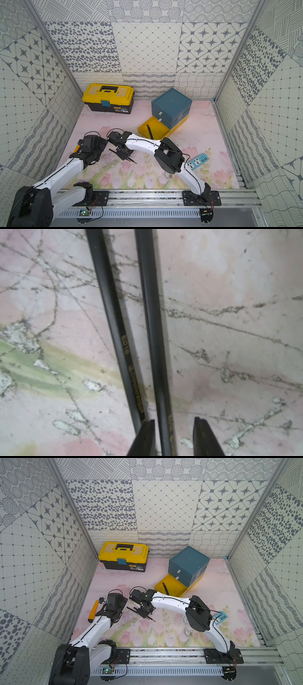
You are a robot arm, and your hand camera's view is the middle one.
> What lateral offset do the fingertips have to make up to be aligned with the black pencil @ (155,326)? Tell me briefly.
9 mm to the left, approximately.
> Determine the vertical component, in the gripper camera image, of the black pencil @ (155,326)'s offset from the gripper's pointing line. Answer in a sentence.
It's 41 mm up.
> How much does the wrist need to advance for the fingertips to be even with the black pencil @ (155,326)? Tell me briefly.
21 mm along the approach axis.
